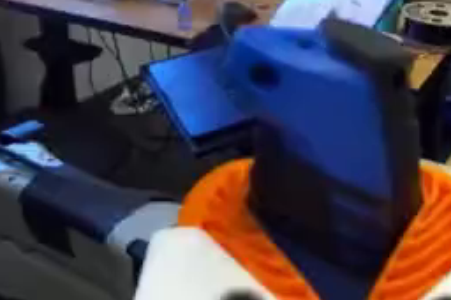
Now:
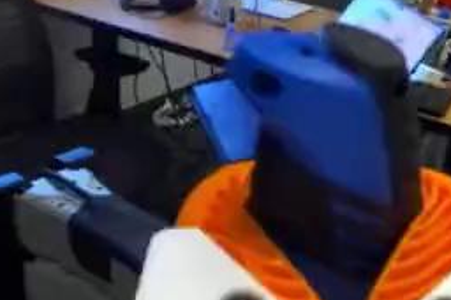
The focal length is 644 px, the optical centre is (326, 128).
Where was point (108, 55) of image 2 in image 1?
[59, 43]
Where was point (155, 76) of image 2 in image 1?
[110, 62]
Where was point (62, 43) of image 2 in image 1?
[9, 34]
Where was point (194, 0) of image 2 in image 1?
out of view
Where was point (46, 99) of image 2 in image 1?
out of view
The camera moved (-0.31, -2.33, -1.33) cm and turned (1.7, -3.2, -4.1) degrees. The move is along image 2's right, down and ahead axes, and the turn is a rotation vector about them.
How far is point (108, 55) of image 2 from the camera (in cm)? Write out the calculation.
Same point in image 1: (59, 43)
Lens distortion: small
With the camera's turn undone = (59, 43) rotated by (-1.7, 3.2, 4.1) degrees = (107, 47)
Parallax in y = 47 - 55 = -8 px, too small to triangulate
Estimated depth ≈ 205.1 cm
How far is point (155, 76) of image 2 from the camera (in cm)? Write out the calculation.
Same point in image 1: (110, 62)
Lens distortion: small
With the camera's turn undone = (110, 62) rotated by (-1.7, 3.2, 4.1) degrees = (154, 68)
Parallax in y = 68 - 76 = -8 px, too small to triangulate
Estimated depth ≈ 322.7 cm
